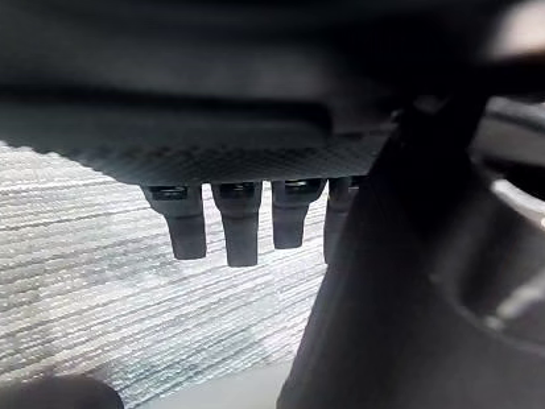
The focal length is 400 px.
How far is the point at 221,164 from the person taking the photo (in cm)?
8.1

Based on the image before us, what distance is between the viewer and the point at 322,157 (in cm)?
7.9

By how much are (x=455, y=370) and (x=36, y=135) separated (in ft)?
0.236

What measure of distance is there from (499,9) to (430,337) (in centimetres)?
4.3

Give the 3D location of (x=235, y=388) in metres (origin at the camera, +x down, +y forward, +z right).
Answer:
(0.079, 0.168, -0.016)

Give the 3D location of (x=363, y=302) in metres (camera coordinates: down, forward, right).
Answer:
(0.016, 0.065, 0.015)

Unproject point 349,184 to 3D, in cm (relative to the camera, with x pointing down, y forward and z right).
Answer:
(-0.6, 11.4, 2.2)

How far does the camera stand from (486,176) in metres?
0.053

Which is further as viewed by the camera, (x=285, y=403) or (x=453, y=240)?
(x=285, y=403)

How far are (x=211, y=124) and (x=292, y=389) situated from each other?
5.5cm

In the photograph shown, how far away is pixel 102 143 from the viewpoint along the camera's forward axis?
0.065 metres

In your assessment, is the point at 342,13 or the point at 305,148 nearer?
the point at 342,13

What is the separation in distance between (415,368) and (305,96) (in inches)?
1.71

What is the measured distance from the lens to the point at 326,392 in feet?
0.231

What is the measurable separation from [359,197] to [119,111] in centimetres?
4.1

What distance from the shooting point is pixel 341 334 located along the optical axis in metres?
0.068

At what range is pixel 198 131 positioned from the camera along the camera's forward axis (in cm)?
6.4

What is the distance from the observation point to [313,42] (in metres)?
0.051

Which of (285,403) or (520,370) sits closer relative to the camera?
(520,370)

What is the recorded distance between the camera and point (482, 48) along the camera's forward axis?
0.052 m
